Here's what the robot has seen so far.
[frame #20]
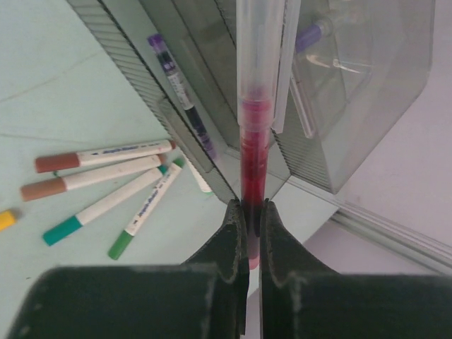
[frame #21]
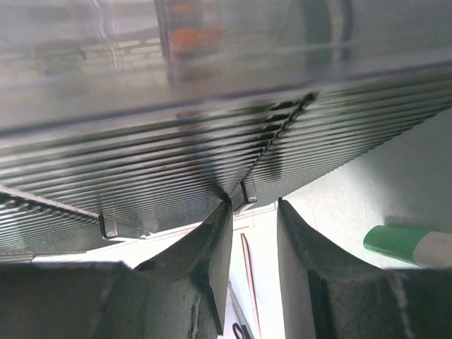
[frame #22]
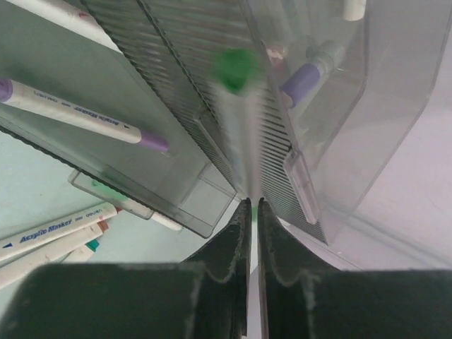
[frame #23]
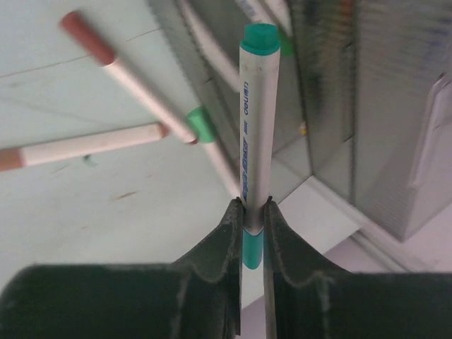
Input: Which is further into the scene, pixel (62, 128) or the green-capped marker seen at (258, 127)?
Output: pixel (62, 128)
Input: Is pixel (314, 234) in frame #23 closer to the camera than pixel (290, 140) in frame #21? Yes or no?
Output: No
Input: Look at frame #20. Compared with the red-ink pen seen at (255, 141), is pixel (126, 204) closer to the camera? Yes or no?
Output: No
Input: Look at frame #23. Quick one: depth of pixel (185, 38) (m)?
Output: 0.170
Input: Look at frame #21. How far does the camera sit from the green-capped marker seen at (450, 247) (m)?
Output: 0.082
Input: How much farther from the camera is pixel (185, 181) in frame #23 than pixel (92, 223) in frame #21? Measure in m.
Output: 0.162
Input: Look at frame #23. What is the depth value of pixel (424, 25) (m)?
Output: 0.114
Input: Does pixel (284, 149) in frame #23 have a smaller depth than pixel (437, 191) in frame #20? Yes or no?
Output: Yes
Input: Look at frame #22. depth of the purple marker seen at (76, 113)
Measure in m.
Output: 0.203
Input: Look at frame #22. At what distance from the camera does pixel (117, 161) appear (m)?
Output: 0.256
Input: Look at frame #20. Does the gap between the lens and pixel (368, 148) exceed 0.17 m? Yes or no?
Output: Yes
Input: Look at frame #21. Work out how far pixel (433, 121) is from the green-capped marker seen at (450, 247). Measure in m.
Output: 0.038
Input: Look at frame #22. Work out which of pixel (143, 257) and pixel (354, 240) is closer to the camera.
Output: pixel (143, 257)
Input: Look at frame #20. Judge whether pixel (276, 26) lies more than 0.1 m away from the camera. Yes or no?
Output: No
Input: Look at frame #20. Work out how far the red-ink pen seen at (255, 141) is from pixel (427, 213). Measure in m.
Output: 0.544
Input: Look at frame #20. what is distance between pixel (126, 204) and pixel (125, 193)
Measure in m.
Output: 0.016
